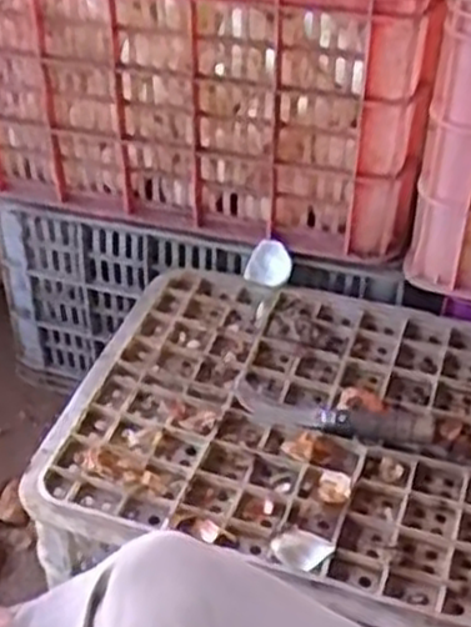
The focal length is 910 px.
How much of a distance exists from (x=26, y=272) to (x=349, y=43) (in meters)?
0.505

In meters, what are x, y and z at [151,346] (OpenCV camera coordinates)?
(-0.081, 0.032, 0.883)

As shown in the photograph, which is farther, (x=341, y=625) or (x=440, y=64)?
(x=440, y=64)

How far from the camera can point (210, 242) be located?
100.0 centimetres

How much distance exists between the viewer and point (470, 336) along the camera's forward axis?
34.95 inches

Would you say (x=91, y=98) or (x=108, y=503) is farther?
(x=91, y=98)

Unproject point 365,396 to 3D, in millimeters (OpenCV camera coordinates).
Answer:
(116, 75, 827)

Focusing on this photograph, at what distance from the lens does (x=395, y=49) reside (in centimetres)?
81.9

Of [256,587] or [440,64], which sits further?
[440,64]

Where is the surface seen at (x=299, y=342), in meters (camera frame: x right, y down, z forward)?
(0.061, 0.029, 0.887)

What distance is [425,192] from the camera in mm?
872

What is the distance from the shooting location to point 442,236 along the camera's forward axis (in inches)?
34.42

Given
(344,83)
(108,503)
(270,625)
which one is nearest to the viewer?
(270,625)

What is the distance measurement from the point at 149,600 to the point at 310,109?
518 millimetres

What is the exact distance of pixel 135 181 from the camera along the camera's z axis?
0.990 meters

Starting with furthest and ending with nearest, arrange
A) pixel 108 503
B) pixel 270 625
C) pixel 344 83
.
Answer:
pixel 344 83
pixel 108 503
pixel 270 625

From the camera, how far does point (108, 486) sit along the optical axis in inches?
29.34

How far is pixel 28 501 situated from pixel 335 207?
1.394 ft

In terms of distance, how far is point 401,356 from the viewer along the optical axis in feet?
2.871

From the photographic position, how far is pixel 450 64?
0.784 metres

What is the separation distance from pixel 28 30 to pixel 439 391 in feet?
1.761

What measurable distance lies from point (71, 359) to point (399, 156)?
0.522m

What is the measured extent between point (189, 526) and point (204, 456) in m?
0.084
